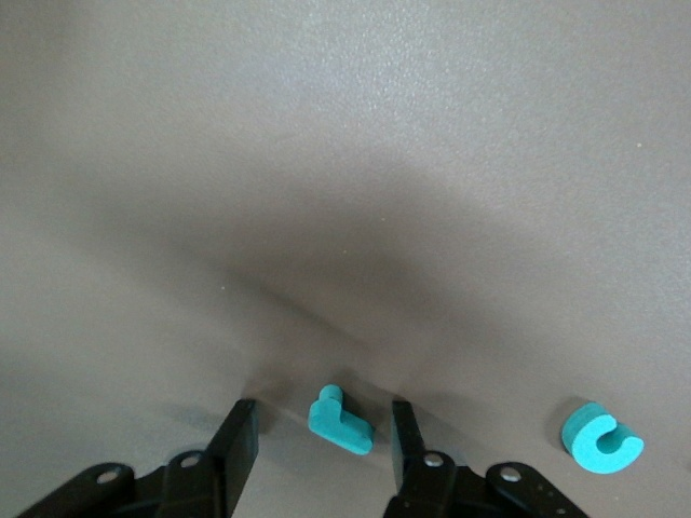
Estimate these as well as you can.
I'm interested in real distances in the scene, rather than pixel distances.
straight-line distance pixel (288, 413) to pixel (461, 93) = 12.3 cm
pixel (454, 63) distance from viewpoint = 12.2 cm
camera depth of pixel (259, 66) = 12.3 cm
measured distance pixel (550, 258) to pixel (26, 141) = 17.1 cm
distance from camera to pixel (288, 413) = 15.3 cm
